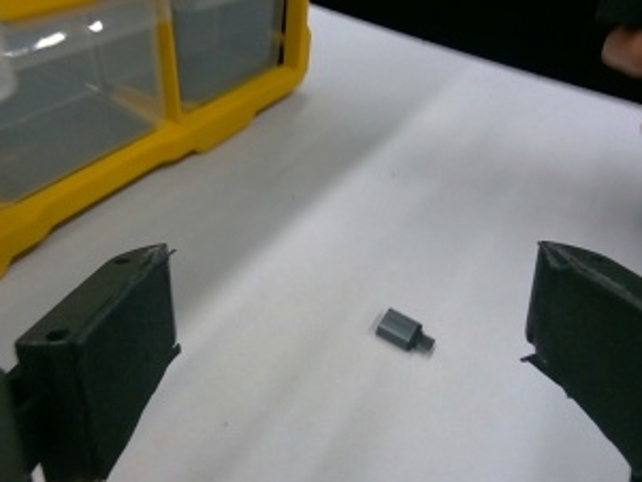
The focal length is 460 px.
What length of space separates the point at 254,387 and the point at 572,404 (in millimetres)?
143

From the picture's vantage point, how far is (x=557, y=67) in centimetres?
72.9

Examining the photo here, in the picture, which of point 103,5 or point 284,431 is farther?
point 103,5

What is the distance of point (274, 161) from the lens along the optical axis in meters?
0.318

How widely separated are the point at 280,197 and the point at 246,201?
0.86 inches

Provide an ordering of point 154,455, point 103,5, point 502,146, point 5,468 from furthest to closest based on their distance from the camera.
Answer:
1. point 502,146
2. point 103,5
3. point 154,455
4. point 5,468

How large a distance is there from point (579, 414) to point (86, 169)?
27.5cm

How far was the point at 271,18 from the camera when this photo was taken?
0.334 meters

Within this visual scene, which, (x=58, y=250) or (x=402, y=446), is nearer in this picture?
(x=402, y=446)

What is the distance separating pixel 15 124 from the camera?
0.695ft

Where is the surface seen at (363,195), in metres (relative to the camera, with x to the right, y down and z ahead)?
(0.028, -0.030, 0.303)

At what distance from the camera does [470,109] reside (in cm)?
40.8

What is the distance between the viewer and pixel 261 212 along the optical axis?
11.01 inches

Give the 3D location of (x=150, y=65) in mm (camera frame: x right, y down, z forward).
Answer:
(-97, -101, 261)

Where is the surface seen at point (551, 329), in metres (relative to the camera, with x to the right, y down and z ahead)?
(0.045, 0.017, 0.091)

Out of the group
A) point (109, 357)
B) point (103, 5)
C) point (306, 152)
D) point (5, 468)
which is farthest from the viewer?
point (306, 152)

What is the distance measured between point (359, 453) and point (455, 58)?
1.418ft

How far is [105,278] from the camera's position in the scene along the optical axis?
0.082 m

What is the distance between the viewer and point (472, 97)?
16.79 inches

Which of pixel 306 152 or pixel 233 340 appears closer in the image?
pixel 233 340

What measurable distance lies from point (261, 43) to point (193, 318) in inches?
8.57

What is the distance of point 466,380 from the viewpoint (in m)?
0.213

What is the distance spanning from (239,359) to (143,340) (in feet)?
0.425
